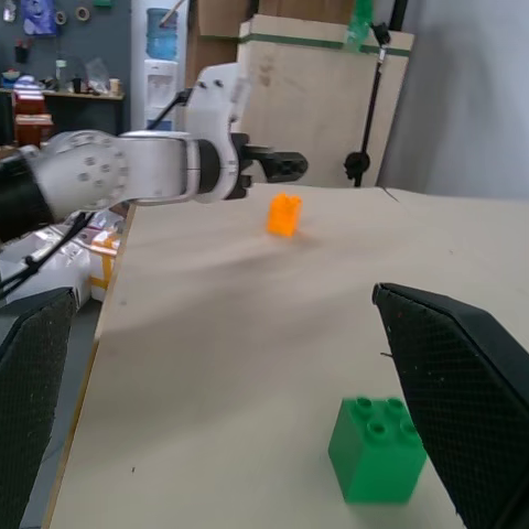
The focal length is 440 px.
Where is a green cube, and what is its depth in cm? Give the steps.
Pixel: (377, 447)
Endpoints: (378, 399), (378, 504)
Apparent span = 504 − 399 = 105 px
True span ≈ 4.8 cm
Distance = focal length × true span ÷ apparent span = 440 × 4.8 ÷ 105 = 20.1 cm
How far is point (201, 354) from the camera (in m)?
0.295
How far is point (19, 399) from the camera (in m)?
0.071
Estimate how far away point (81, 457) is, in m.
0.215
